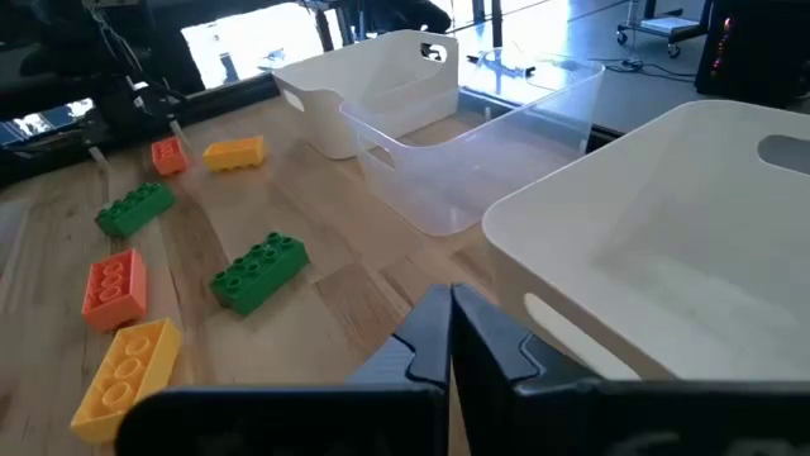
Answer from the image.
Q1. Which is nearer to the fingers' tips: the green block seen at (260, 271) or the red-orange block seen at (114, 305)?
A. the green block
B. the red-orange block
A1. A

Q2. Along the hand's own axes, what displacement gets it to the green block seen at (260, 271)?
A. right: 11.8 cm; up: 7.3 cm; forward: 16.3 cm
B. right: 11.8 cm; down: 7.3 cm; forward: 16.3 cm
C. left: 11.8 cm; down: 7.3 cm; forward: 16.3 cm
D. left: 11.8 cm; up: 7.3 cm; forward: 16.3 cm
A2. C

